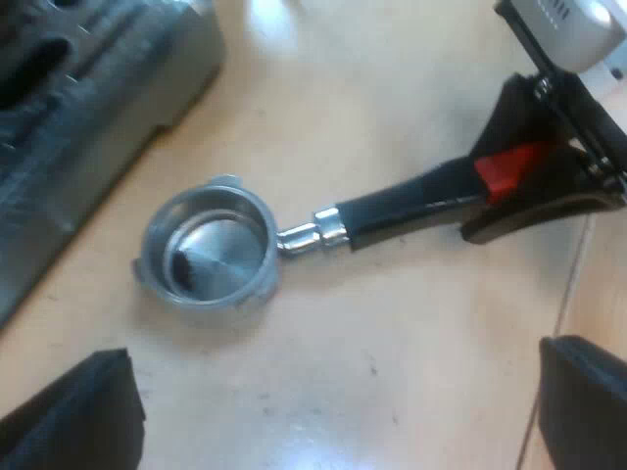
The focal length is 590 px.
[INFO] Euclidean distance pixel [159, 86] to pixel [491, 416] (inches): 9.6
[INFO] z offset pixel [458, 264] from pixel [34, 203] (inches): 2.5
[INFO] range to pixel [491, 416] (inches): 11.6
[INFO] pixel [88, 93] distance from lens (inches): 11.8
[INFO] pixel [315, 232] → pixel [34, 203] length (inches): 5.1
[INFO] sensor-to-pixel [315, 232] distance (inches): 11.7
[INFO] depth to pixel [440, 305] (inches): 12.7
